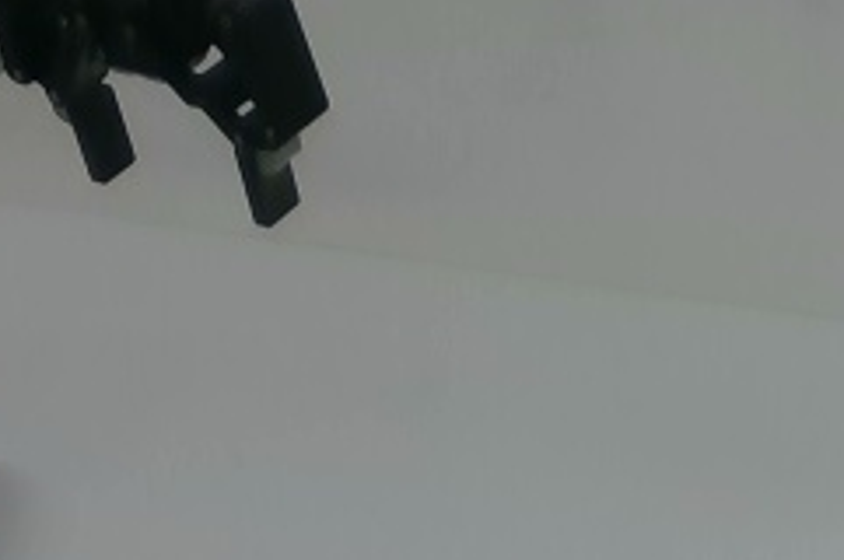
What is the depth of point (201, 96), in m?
0.80
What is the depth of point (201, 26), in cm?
79.4
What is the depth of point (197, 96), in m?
0.80
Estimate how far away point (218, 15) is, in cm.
77.7
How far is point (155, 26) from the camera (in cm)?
80.2
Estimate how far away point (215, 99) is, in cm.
80.7
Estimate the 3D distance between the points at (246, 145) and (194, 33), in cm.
4.7
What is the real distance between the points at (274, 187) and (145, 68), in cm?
6.7
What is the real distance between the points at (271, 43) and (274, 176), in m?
0.06
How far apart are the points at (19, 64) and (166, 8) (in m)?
0.10
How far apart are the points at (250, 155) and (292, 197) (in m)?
0.03
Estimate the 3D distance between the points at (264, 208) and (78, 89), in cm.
9.7
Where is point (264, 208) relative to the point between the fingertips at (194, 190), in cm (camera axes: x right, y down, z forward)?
3.3, 1.0, -3.8
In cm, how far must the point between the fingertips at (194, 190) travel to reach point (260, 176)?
5.5
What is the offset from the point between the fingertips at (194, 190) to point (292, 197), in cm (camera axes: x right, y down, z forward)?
4.4, 0.6, -3.6
